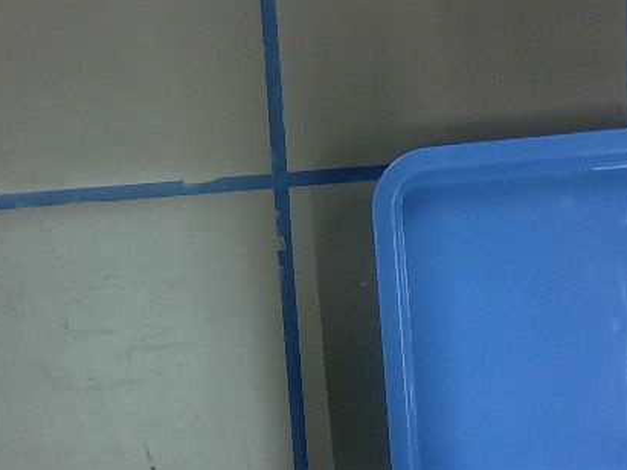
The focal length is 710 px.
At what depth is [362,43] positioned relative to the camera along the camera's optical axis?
47.1cm

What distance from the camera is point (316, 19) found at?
46.7 centimetres

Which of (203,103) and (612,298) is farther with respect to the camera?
(612,298)

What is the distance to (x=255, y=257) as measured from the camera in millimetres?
476

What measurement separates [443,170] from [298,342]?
150 mm

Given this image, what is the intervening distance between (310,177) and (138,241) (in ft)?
0.404

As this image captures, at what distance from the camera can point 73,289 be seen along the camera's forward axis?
1.527ft

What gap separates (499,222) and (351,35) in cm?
15.9

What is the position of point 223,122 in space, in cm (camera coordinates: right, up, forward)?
(-5.9, 7.4, 46.6)

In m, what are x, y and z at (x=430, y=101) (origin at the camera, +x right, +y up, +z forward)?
(0.077, 0.088, 0.479)

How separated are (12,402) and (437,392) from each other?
0.292 metres

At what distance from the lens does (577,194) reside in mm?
493

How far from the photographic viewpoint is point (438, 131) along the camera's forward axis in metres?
0.481

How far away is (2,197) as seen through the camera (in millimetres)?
455

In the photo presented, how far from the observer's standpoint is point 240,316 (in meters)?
0.479

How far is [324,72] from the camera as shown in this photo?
0.470m

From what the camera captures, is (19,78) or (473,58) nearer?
(19,78)

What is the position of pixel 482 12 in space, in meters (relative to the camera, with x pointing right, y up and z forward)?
(0.110, 0.145, 0.478)

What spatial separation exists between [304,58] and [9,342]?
274 mm

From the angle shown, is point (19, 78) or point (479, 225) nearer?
point (19, 78)

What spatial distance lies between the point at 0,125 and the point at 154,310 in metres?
0.157
